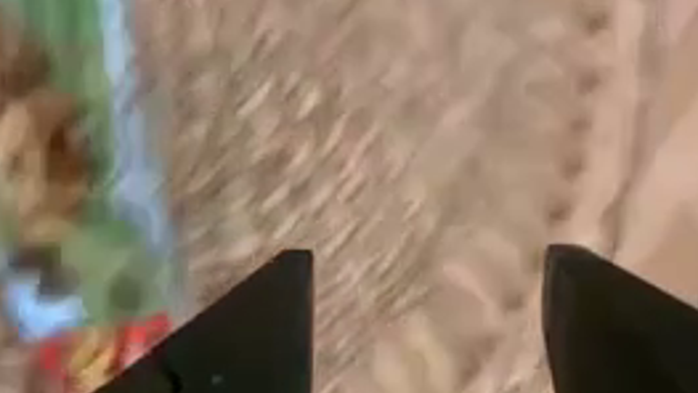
**What depth would a depth sensor at the camera report for the spot at (232,266)? Use a full sentence.**
The range from the camera to the spot at (232,266) is 8.1 inches.

**Could you estimate how far the spot at (104,168) is from the camera? Use a full sentence.**
The distance between the lens and the spot at (104,168) is 6.3 inches.

**i need the depth for the spot at (341,88)
Use a full sentence.**
The spot at (341,88) appears at a camera distance of 8.6 inches.

**Between the spot at (423,349) and the spot at (232,266), how far is it? Use a full sentence.**
distance from the spot at (232,266) to the spot at (423,349) is roughly 2.8 inches

**Which one's nearer, the spot at (598,128) or the spot at (221,386)? Use a full sentence.**
Of the spot at (598,128) and the spot at (221,386), the one in front from the camera's view is the spot at (221,386).

